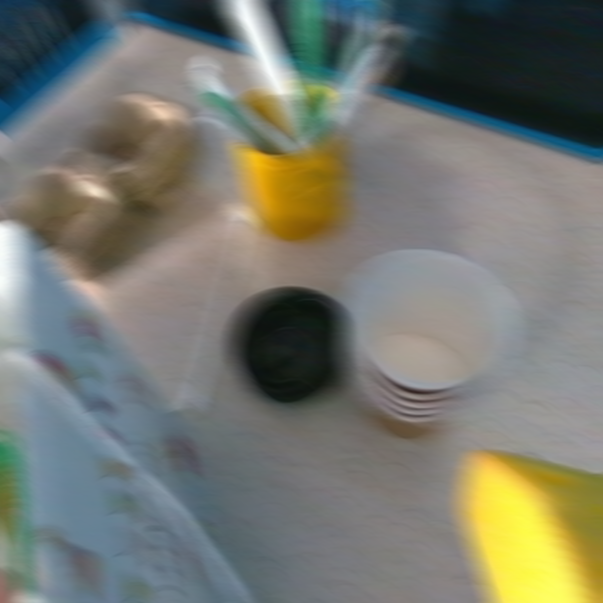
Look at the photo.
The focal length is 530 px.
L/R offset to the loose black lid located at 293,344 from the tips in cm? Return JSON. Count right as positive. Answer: {"right_cm": 5}
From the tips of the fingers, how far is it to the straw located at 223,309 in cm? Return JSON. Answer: {"estimate_cm": 40}
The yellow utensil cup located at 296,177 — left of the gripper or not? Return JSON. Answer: {"estimate": false}
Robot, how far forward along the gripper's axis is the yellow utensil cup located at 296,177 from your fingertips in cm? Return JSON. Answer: {"estimate_cm": 36}
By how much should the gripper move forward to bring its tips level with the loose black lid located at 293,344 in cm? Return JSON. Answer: {"estimate_cm": 29}
